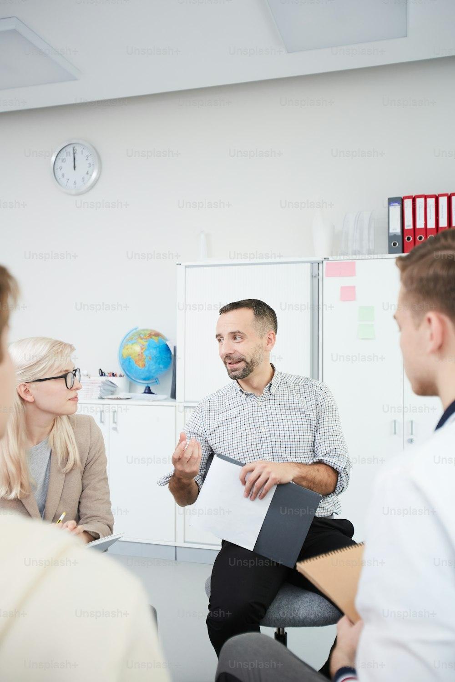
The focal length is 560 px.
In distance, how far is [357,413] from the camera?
3.18 metres

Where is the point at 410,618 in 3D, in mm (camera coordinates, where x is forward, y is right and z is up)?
(764, 251, -381)

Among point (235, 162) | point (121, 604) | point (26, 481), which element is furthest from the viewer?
point (235, 162)

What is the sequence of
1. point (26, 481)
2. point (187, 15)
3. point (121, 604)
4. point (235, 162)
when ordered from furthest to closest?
point (235, 162)
point (187, 15)
point (26, 481)
point (121, 604)

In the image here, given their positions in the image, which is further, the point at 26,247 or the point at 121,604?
the point at 26,247

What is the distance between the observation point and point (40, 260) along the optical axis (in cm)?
441

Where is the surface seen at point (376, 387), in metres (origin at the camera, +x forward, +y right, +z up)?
(3.16, 0.84, -0.26)

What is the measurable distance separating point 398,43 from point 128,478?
10.1 ft

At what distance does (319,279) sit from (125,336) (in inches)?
58.5

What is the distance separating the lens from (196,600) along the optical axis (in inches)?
119

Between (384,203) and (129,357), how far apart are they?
78.0 inches

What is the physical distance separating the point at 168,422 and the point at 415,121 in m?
2.50

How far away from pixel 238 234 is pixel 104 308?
1156 mm

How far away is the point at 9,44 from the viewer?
3328 mm

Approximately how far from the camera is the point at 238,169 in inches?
156

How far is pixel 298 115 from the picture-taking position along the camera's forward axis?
3.84 metres

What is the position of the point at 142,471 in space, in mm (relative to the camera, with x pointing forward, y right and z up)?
(3535, -538, -827)

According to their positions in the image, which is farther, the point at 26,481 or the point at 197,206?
the point at 197,206

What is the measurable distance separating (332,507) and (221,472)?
526mm

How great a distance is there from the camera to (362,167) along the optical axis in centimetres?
370

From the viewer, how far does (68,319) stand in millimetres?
4309

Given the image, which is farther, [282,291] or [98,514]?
[282,291]

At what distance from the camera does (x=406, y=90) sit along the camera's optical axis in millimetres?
3611
